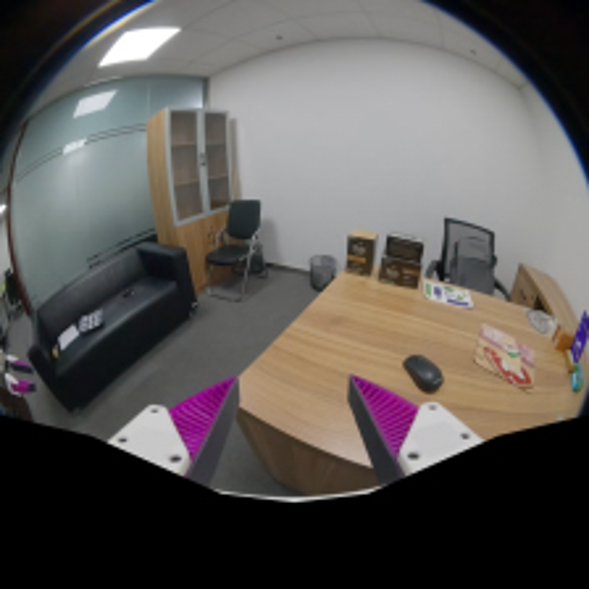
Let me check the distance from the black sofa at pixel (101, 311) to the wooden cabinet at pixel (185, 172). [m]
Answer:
1.316 metres
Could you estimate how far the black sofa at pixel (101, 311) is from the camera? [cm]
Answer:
123.8 centimetres
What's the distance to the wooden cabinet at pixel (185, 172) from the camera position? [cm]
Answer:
159.0 centimetres
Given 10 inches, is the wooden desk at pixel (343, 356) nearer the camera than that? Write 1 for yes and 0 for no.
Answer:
0
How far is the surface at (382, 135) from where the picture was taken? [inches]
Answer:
56.2 inches
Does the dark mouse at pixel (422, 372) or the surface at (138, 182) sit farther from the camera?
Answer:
The surface at (138, 182)
